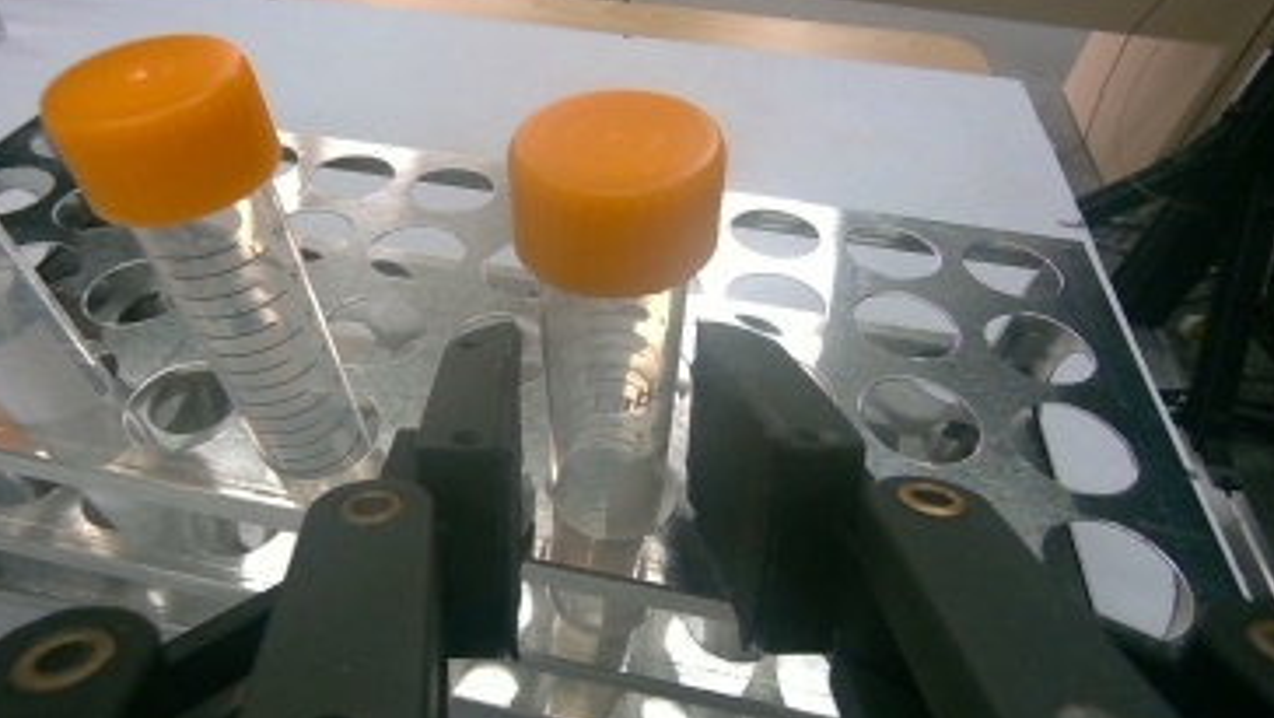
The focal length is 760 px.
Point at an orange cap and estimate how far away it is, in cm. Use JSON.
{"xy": [159, 124], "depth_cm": 7.2}
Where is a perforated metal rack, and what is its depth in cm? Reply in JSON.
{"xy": [946, 320], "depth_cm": 14.2}
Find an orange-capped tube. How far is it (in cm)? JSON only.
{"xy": [617, 155], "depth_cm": 6.4}
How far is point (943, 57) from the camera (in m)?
0.433
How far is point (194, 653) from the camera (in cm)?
6.5
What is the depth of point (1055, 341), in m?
0.140
